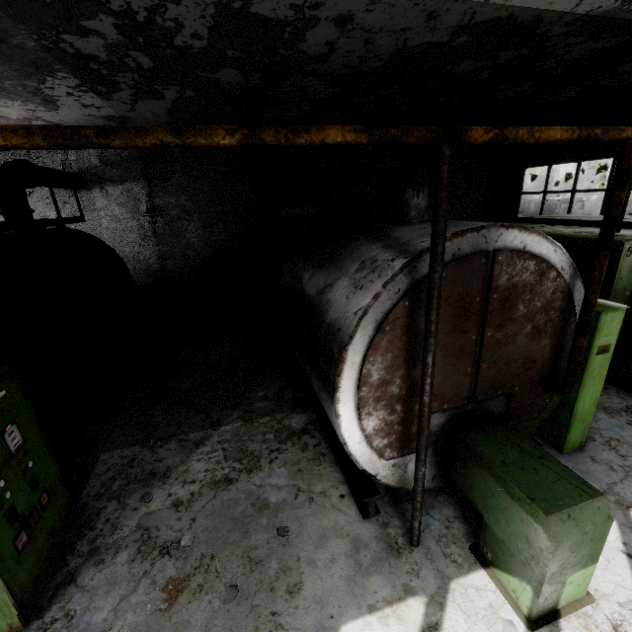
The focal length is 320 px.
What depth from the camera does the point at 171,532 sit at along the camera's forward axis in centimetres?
423

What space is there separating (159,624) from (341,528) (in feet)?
7.19

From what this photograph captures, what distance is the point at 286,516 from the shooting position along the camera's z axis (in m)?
4.36

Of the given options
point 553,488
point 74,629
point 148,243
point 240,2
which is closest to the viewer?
point 553,488

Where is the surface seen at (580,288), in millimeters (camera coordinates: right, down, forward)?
(3337, -343, 3992)

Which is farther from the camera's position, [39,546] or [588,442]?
[588,442]

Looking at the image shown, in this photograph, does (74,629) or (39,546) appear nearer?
(74,629)

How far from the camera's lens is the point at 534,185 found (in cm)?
2405

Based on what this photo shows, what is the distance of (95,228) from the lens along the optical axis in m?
12.2

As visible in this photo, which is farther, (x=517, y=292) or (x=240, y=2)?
(x=240, y=2)

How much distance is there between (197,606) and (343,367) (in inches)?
120

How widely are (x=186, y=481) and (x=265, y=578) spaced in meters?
2.04

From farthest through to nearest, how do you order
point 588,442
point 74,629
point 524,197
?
1. point 524,197
2. point 588,442
3. point 74,629

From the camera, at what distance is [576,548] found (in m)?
2.92

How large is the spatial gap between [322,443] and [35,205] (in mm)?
13368

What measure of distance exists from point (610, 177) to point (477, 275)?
13.6m

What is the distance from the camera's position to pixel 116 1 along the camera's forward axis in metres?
4.55

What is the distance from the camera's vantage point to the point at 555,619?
3.17 m

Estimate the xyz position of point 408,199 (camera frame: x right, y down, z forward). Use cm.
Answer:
(124, -156, 425)

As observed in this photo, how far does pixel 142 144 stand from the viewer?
1.95 m

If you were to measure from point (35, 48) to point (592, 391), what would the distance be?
36.4ft

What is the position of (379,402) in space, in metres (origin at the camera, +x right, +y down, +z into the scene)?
(0.73, 0.99, 3.62)

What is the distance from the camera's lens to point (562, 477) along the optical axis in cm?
320
